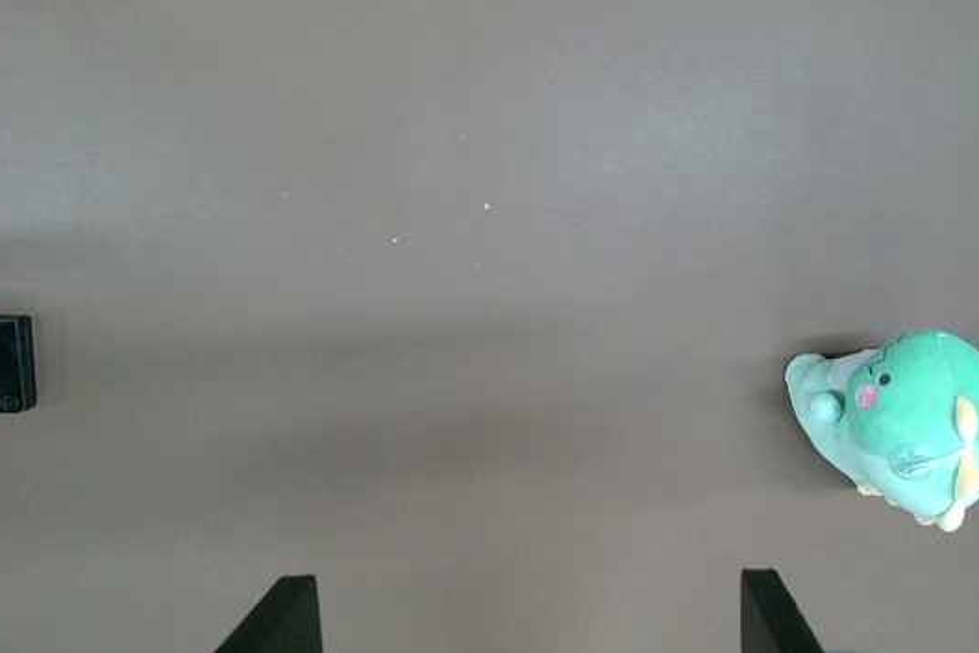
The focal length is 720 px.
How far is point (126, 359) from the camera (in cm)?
61.8
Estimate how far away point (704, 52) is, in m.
0.585
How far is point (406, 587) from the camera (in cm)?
65.1
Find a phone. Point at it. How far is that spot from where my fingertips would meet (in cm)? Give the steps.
Where the fingertips would meet: pixel (531, 585), depth ≈ 16.4 cm
Phone: pixel (6, 365), depth ≈ 60.0 cm
Ahead = object depth - fingertip depth = 60.0 - 16.4 = 43.6 cm
Right of the fingertips ≈ -47.3 cm
Down from the fingertips ≈ -2.5 cm
Distance = sqrt(ahead^2 + right^2 + down^2) = sqrt(43.6^2 + (-47.3)^2 + (-2.5)^2) = 64.4 cm
